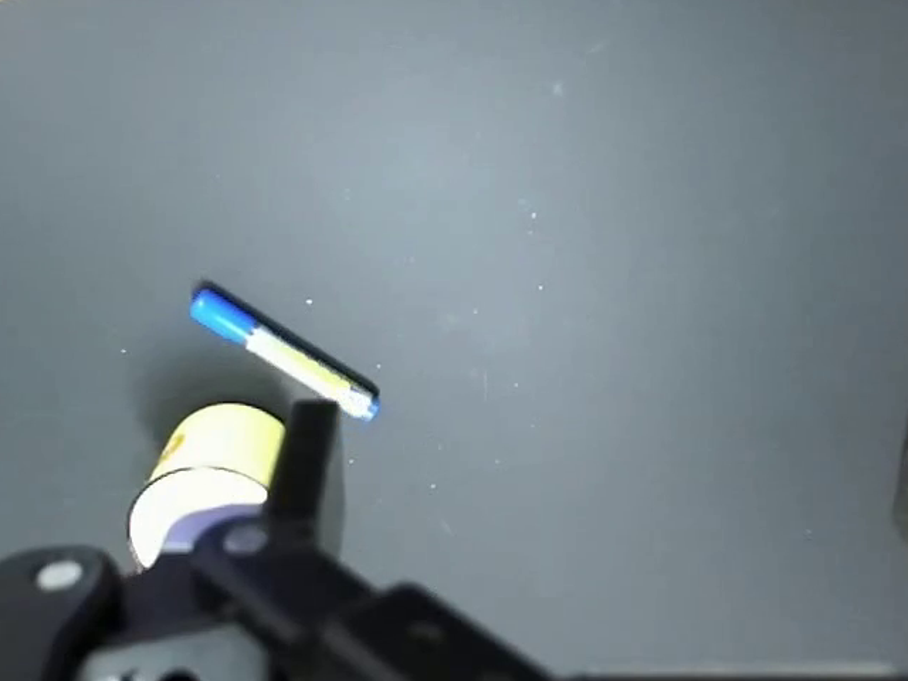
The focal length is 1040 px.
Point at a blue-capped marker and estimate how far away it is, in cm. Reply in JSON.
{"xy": [216, 311], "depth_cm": 62.1}
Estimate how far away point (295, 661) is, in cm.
9.6
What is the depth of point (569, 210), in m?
0.609
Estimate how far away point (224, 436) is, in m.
0.621
